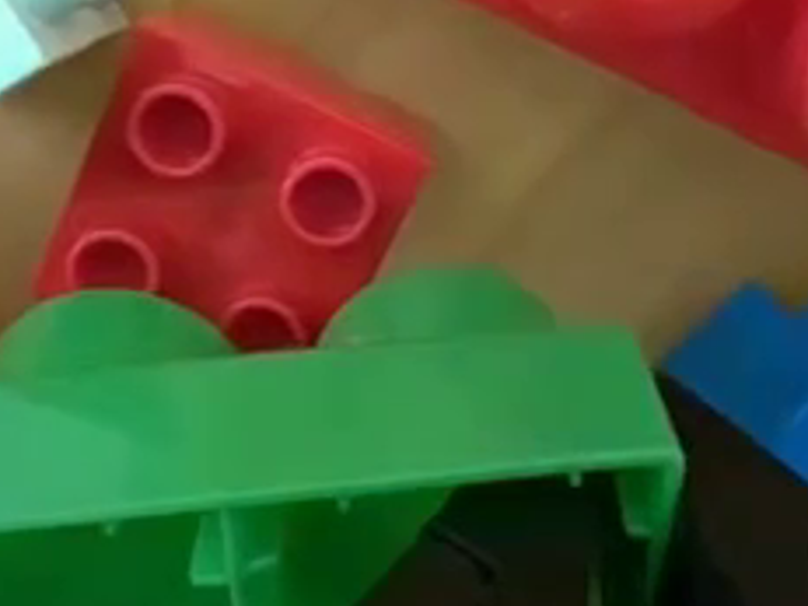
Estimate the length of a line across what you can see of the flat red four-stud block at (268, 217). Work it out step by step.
Actual span ≈ 3.1 cm
Opposite edges: (91, 144), (382, 265)
Apparent span = √((382 − 91)² + (265 − 144)²) = 315 px
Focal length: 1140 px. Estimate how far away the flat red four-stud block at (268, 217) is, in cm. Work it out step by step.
Distance from the camera = focal length × actual span ÷ apparent span = 1140 × 3.1 ÷ 315 = 11.2 cm
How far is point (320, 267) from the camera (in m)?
0.117
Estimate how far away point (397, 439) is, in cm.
8.1
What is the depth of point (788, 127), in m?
0.108
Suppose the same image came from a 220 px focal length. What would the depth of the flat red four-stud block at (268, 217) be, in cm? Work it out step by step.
Distance from the camera = focal length × actual span ÷ apparent span = 220 × 3.1 ÷ 315 = 2.2 cm
